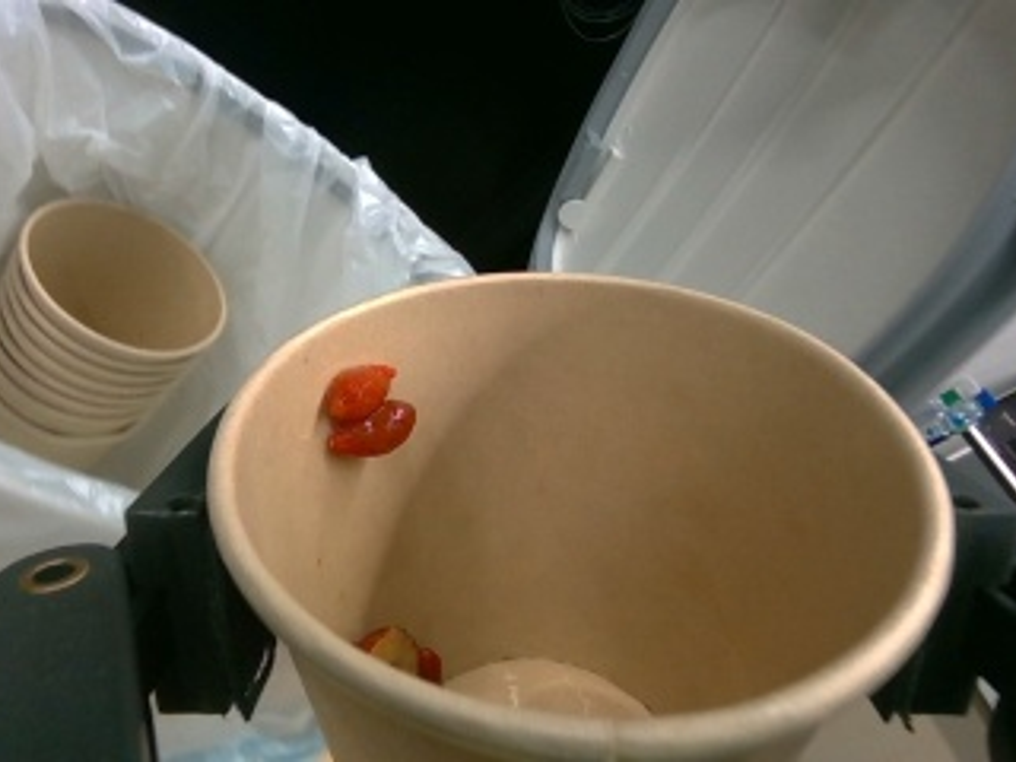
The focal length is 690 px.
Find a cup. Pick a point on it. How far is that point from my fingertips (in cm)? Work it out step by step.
Where the fingertips would meet: at (532, 421), depth: about 11.2 cm
Cup: at (649, 519), depth: about 12.1 cm
Ahead = object depth - fingertip depth = 12.1 - 11.2 = 0.9 cm
Right of the fingertips: about 2.1 cm
Down from the fingertips: about 1.8 cm
Distance = sqrt(ahead^2 + right^2 + down^2) = sqrt(0.9^2 + 2.1^2 + 1.8^2) = 2.9 cm
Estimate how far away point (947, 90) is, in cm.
13.8
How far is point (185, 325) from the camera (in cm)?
29.2
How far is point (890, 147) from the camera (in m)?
0.147
